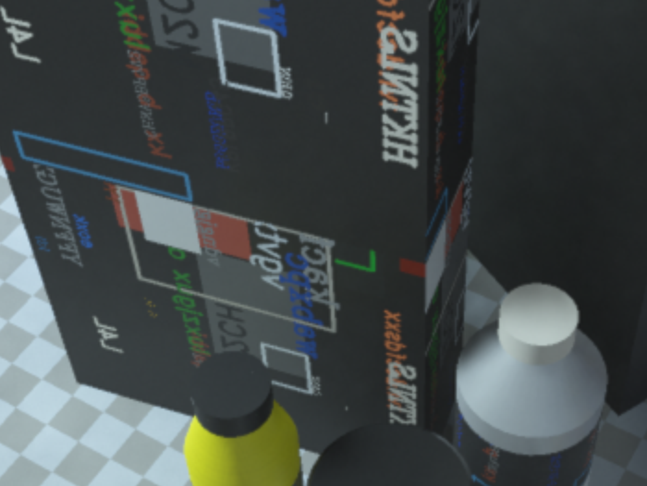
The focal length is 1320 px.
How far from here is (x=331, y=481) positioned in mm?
500

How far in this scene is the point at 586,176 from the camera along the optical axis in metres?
0.557

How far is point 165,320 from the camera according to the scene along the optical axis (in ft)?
1.913

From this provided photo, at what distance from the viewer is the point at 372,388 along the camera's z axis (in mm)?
563

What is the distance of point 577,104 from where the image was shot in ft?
1.766

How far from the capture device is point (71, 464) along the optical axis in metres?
0.627

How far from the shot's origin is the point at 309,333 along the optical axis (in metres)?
0.549
